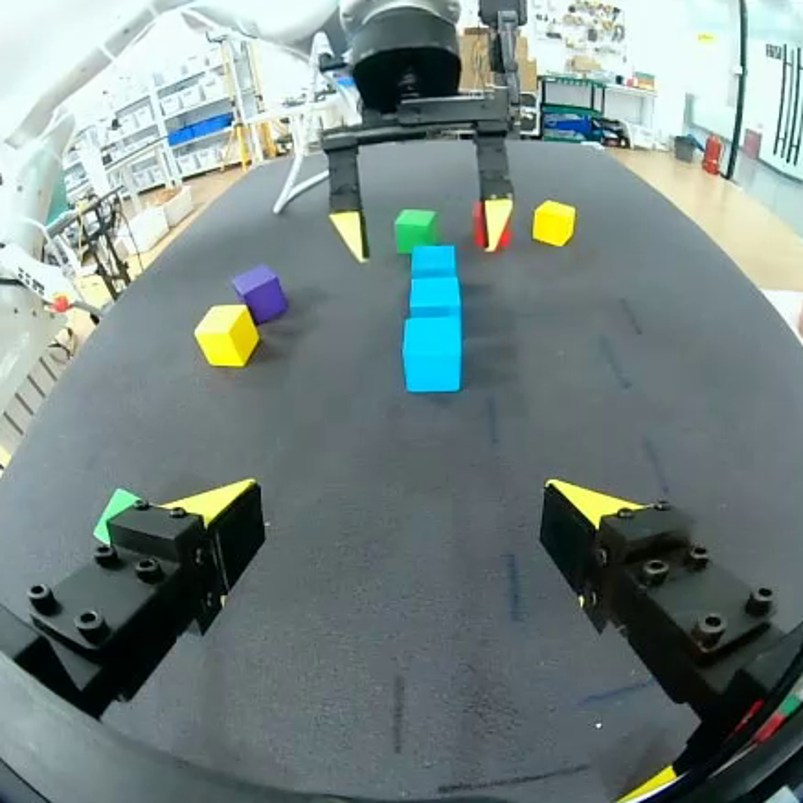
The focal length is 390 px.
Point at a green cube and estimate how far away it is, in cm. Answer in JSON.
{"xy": [414, 225], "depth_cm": 31.5}
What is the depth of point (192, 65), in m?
2.865
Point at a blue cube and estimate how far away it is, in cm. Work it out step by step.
Location: (430, 337)
Edges: (431, 318), (431, 392)
Apparent size = 392 − 318 = 74 px
Real size ≈ 4.1 cm
Distance from the camera = focal length × real size / apparent size = 390 × 4.1 / 74 = 21.6 cm
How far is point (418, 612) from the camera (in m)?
0.130
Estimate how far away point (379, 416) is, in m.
0.208
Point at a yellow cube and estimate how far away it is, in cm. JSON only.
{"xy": [226, 335], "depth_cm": 22.6}
